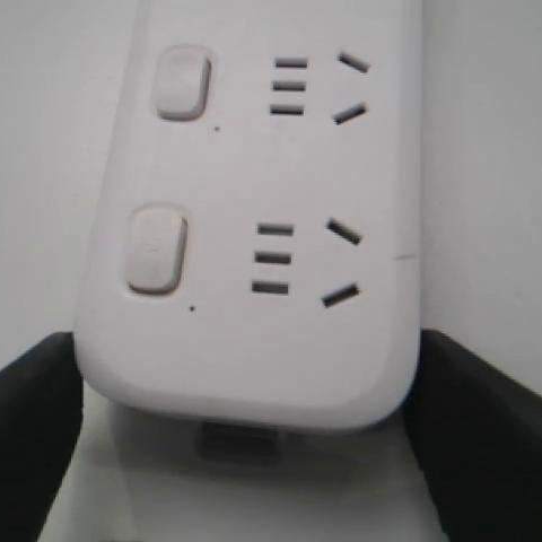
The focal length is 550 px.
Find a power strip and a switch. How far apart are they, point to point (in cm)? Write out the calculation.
Power strip: at (248, 296), depth ≈ 11.2 cm
Switch: at (183, 67), depth ≈ 13.3 cm
Difference in the image plane ≈ 5.5 cm
Depth difference = 13.3 − 11.2 = 2.1 cm
Total distance = √(difference in the image plane² + depth difference²) = √(5.5² + 2.1²) = 5.9 cm
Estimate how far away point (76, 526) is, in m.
0.129
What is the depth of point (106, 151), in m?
0.163
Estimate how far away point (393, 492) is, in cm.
12.5
